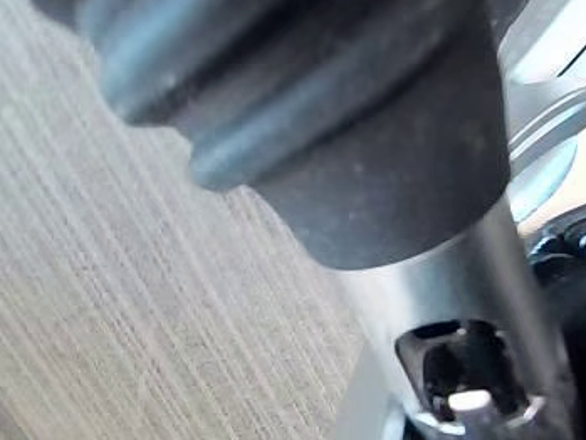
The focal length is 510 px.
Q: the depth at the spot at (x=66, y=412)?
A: 73.4 centimetres.
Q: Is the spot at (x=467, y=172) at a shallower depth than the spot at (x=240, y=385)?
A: Yes.
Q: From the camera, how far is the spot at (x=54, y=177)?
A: 66.0 centimetres.
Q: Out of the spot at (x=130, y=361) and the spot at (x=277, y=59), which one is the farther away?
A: The spot at (x=130, y=361).
